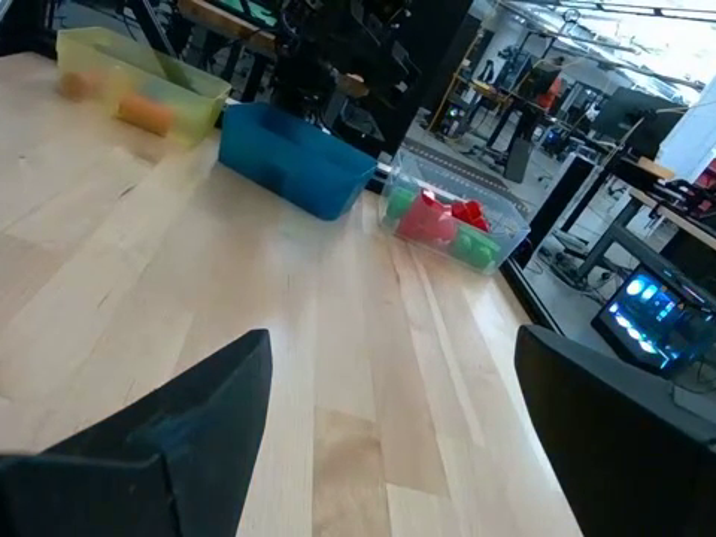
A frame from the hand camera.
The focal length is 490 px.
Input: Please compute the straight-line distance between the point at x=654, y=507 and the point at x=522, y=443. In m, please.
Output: 0.350
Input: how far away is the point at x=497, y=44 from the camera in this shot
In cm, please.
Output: 504.3
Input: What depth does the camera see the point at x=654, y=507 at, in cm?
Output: 6.9
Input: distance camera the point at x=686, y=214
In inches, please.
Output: 138.2
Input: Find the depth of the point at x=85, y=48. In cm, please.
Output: 52.9
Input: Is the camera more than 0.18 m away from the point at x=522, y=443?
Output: yes
